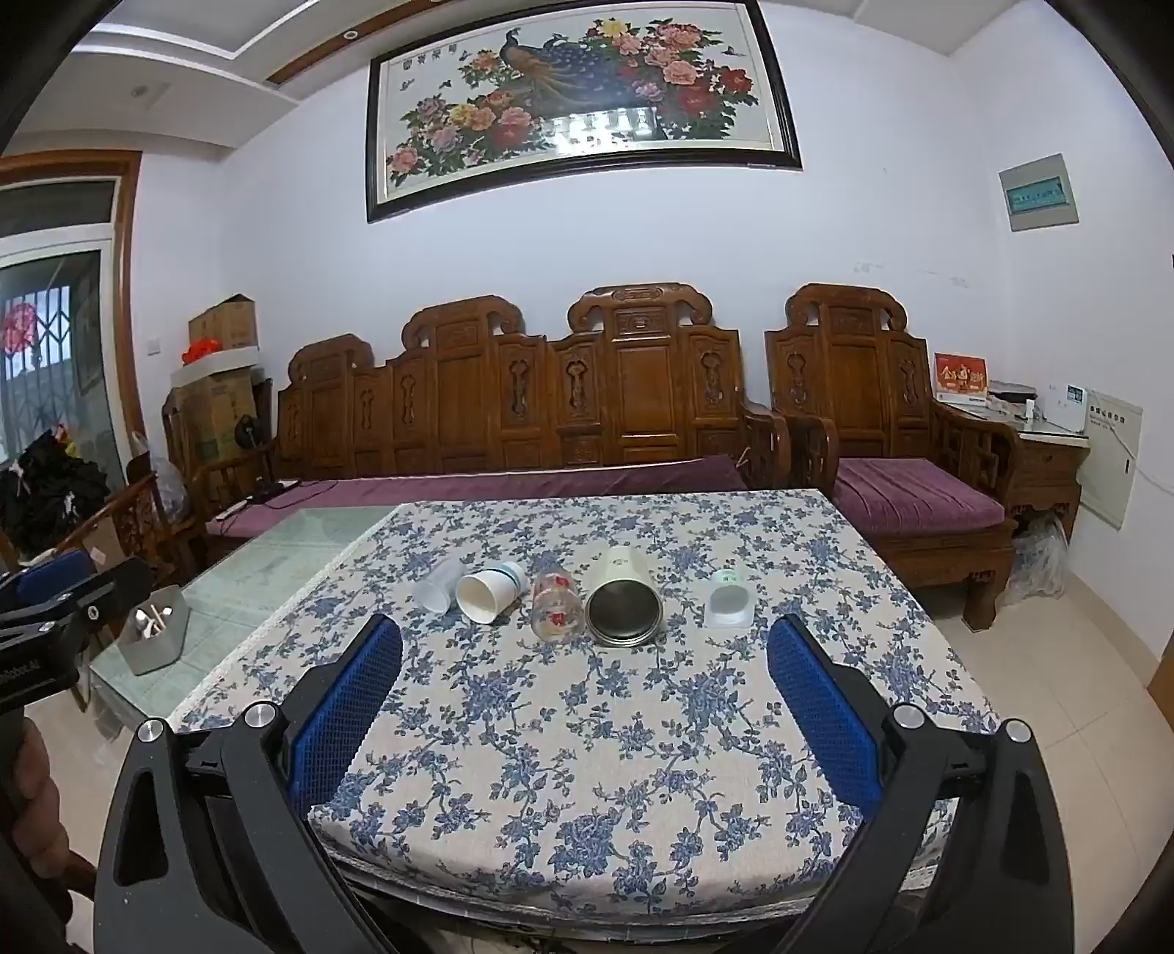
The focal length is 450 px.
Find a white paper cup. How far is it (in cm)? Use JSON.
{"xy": [491, 591], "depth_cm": 56.6}
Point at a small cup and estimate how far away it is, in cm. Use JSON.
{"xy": [434, 591], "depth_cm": 60.8}
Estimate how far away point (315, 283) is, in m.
1.730
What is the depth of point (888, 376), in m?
1.392
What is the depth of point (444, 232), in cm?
158.0
